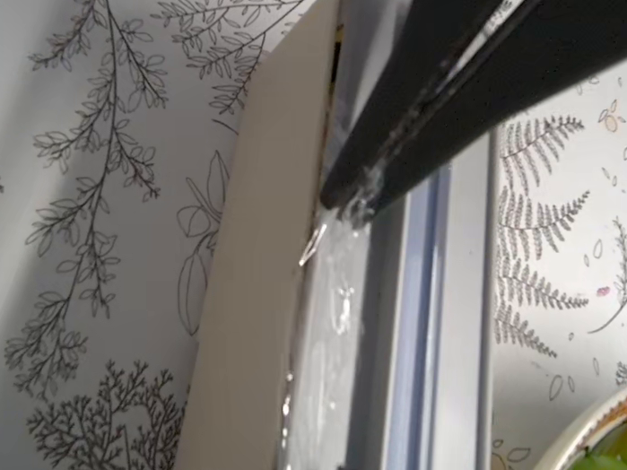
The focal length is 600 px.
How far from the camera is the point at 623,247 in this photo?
26.0cm

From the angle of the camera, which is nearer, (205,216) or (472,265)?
(472,265)

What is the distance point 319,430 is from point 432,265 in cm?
3.9

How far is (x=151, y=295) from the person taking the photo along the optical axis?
162 millimetres

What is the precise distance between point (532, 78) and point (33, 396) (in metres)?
0.127

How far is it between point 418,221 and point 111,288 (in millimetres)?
82

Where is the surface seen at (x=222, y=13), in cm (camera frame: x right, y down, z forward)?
(-3.0, -6.7, 18.7)

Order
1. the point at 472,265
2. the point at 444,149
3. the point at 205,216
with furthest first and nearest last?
1. the point at 205,216
2. the point at 472,265
3. the point at 444,149

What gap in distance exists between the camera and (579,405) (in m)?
0.231

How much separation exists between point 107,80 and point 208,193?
42 mm

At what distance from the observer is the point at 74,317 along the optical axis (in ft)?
0.498

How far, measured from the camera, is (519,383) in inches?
8.62

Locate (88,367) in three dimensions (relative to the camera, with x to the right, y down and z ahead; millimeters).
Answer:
(-56, 30, 152)

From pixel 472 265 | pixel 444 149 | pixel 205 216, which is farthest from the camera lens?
pixel 205 216

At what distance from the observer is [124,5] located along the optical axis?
171 millimetres

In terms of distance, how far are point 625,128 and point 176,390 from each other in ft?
0.739

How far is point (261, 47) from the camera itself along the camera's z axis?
0.631 feet

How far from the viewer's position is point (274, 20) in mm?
197

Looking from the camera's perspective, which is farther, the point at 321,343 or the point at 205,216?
the point at 205,216

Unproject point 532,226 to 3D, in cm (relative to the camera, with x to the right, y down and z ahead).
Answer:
(8.2, -0.5, 23.7)

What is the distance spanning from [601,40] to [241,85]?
4.82 inches

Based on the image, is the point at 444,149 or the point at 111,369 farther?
the point at 111,369

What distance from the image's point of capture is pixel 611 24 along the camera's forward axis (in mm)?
81
